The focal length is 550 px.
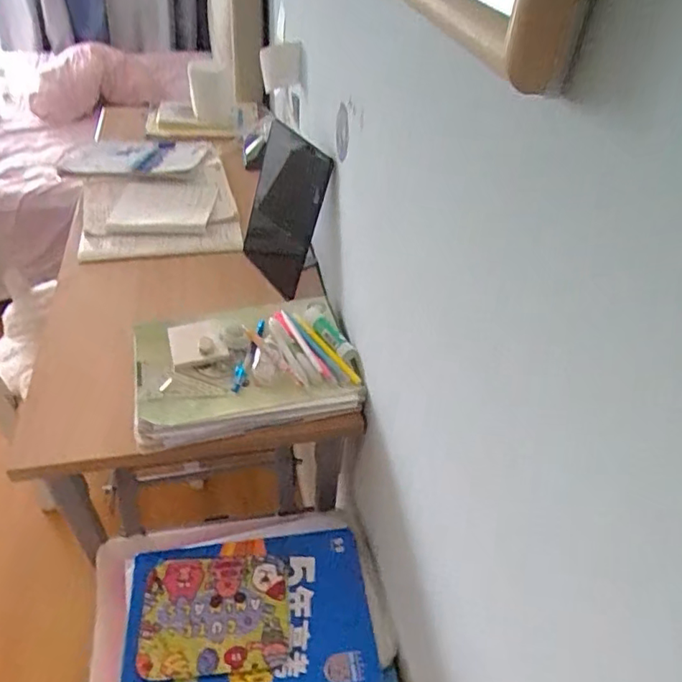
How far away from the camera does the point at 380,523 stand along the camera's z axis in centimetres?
82.5

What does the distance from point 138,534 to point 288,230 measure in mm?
622

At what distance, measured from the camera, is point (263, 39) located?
1.367 metres

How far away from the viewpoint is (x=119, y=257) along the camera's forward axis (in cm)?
97.3

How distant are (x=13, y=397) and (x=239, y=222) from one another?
1.918 ft

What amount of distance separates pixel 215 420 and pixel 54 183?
1201 mm

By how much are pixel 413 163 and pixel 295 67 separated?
1.976ft

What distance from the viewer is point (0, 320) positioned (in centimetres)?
128.5

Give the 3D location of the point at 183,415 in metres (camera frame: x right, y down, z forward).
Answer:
(-0.198, 0.093, 0.690)

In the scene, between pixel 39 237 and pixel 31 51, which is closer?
pixel 39 237

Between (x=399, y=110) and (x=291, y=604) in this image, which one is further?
(x=291, y=604)

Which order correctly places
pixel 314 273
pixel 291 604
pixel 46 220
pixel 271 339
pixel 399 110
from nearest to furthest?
pixel 399 110
pixel 291 604
pixel 271 339
pixel 314 273
pixel 46 220

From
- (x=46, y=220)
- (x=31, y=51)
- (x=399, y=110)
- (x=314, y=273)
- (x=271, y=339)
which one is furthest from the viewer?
(x=31, y=51)

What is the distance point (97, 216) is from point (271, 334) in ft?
1.583

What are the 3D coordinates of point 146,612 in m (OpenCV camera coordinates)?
(-0.239, 0.334, 0.676)

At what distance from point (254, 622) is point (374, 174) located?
0.604m

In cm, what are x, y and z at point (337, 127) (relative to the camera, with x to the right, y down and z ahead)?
(-0.4, -29.7, 76.3)

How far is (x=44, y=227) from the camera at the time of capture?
1.595m

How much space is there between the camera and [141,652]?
0.648 meters

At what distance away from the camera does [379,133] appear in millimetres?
638

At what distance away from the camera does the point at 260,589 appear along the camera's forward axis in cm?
70.9

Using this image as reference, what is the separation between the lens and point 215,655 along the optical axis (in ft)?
2.126
